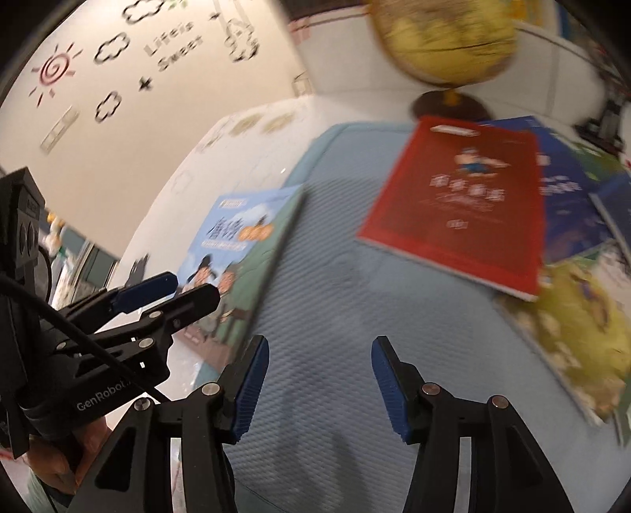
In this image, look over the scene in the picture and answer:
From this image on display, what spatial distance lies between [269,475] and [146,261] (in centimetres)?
39.5

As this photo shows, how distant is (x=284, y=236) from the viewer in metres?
0.245

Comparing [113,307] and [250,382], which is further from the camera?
[113,307]

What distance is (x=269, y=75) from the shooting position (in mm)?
1470

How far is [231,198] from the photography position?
327 millimetres

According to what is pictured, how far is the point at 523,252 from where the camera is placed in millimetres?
144

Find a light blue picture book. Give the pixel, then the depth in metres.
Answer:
(241, 245), 0.267 metres

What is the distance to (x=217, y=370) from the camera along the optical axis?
20.9cm

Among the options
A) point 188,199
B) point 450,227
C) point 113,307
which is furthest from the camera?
point 188,199

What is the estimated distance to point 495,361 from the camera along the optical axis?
0.136 metres

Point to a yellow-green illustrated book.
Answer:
(572, 328)

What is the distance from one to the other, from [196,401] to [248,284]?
0.572 ft

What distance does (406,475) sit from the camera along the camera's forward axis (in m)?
0.123

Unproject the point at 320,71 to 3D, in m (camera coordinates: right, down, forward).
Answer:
(0.004, -0.420, 0.361)

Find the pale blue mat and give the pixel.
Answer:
(335, 276)

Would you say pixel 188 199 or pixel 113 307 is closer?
pixel 113 307

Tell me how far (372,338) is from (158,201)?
530 mm

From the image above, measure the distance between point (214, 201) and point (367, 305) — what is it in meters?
0.295

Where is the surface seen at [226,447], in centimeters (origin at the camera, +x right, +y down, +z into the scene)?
(-8.3, 15.4, 17.0)

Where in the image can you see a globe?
(446, 40)

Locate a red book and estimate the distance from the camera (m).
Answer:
(462, 197), 0.189 m

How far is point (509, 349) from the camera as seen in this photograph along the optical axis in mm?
134
